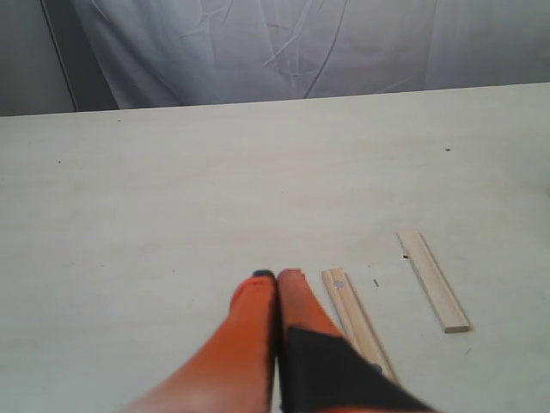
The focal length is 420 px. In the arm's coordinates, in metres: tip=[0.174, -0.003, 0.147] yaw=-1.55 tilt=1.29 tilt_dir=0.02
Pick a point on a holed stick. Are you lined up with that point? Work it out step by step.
Holed stick: at (357, 323)
Going straight down, the gripper lands: below the picture
Offset right in the picture ≈ 0.058 m
Offset up in the picture ≈ 0.115 m
Picture right, in the arm's axes = (cos(yaw), sin(yaw)) = (cos(-1.55), sin(-1.55)) = (0.021, -1.000)
Picture up, in the arm's axes = (-sin(yaw), cos(yaw)) = (1.000, 0.021)
Move = offset right * picture right + offset up * picture up = 0.058 * (0.021, -1.000) + 0.115 * (1.000, 0.021) = (0.116, -0.056) m
New position = tip + move = (0.174, -0.003) + (0.116, -0.056) = (0.290, -0.059) m
Distance to move = sqrt(0.116^2 + (-0.056)^2) = 0.129 m
Lined up (within 0.02 m)? 0.129 >= 0.02, so no
